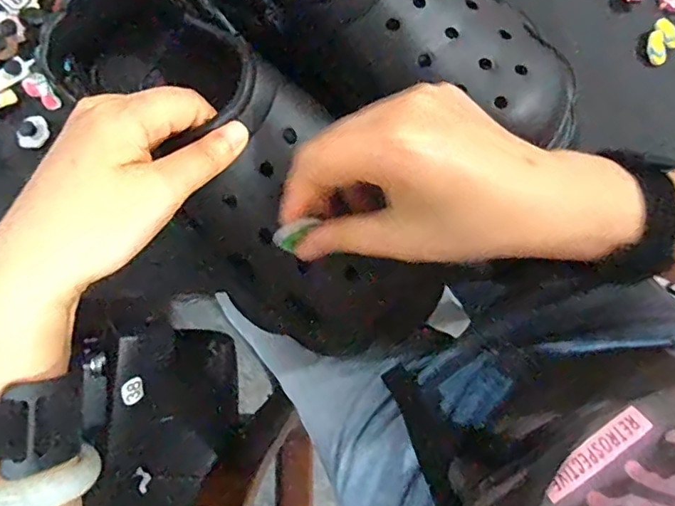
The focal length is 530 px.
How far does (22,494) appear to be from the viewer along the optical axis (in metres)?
0.214

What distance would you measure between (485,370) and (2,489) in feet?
1.247

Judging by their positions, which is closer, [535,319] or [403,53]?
[403,53]

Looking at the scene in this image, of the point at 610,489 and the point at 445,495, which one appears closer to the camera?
the point at 610,489

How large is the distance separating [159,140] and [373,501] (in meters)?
0.393

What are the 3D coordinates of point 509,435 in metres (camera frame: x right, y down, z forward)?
(0.133, 0.139, 0.410)

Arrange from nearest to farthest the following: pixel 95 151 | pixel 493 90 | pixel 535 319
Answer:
pixel 95 151, pixel 493 90, pixel 535 319

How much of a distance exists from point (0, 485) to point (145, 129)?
15.1 cm

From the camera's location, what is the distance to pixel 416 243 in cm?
23.2

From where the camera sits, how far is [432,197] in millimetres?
212

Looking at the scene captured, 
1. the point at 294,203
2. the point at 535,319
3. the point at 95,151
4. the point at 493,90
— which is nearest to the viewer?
the point at 95,151

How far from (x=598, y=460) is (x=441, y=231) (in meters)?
0.201

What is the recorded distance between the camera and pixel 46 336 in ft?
0.715

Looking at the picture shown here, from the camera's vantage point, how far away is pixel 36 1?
39.4 centimetres

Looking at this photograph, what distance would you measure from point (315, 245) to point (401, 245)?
44mm

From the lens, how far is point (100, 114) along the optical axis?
0.737 feet

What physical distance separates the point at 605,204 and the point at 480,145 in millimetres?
61

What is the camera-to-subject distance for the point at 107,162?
22.0 centimetres

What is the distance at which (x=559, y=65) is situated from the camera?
0.305 meters

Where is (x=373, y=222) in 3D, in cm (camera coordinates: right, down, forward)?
(1.7, -1.5, 24.0)

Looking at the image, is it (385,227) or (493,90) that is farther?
(493,90)

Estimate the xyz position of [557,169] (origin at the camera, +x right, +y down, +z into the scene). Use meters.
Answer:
(0.096, -0.036, 0.223)

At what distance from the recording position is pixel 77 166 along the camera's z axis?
0.711 ft
